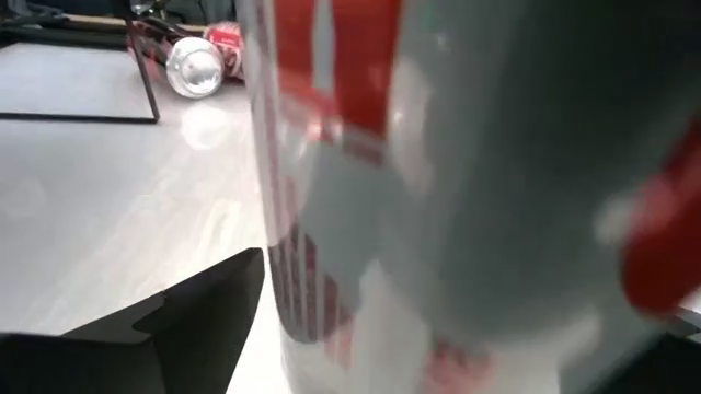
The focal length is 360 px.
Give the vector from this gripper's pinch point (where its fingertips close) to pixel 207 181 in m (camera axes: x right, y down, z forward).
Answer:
(-0.130, -0.035, 0.180)

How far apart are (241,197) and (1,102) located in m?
0.293

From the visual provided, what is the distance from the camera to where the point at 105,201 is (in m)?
0.258

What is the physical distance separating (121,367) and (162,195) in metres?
0.248

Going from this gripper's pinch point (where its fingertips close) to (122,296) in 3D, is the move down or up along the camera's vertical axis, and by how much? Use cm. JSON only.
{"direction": "down", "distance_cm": 3.5}

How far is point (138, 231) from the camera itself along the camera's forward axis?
0.239 metres

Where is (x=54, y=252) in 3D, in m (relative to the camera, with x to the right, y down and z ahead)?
(-0.186, 0.032, 0.218)

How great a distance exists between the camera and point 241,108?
39.5 cm

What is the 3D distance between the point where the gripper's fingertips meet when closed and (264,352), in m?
0.110

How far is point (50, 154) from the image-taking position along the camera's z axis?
0.295m

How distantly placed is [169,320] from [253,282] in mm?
36

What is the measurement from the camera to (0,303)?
0.620 ft

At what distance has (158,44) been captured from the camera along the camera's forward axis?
1.226 ft

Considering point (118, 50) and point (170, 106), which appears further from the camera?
point (118, 50)

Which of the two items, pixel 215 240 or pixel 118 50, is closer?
pixel 215 240

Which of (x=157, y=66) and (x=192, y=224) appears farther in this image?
(x=157, y=66)

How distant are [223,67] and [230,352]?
1.299ft

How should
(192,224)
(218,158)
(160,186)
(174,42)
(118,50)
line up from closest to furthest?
(192,224) < (160,186) < (218,158) < (174,42) < (118,50)

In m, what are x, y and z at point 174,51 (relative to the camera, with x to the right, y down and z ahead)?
(-0.183, -0.152, 0.359)

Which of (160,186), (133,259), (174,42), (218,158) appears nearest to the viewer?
(133,259)

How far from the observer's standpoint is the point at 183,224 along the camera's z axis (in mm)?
248

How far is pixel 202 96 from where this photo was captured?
0.403m

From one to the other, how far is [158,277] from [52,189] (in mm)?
131

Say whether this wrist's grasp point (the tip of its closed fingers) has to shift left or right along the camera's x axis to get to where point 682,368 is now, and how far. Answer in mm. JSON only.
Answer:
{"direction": "right", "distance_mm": 44}

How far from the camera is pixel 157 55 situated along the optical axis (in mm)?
380

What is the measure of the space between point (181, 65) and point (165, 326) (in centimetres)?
37.7

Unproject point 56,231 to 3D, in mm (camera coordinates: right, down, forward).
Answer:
(-196, 21, 232)
